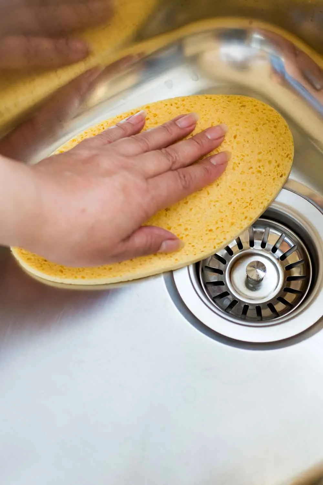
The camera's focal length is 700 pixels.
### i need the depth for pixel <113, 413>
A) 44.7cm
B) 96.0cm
A)

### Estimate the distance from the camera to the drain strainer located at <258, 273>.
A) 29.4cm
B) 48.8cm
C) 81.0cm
B)

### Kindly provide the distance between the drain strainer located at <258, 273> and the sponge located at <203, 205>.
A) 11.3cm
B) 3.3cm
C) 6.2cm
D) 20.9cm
C)

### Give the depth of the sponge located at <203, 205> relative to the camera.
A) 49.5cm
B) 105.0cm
A)

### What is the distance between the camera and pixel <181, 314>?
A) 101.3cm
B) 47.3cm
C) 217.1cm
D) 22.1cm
B)

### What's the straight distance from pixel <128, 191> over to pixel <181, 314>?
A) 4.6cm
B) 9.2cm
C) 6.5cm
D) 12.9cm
B)

